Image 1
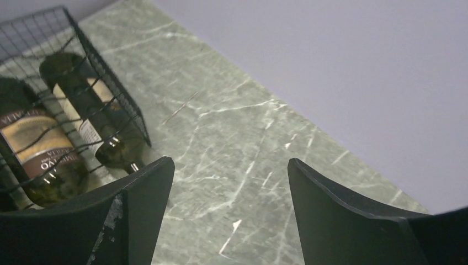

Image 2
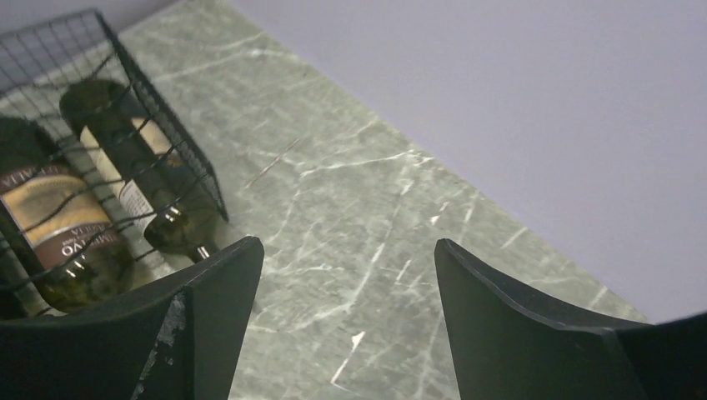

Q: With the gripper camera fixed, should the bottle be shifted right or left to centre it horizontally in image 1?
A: right
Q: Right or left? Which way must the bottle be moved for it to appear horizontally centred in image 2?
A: right
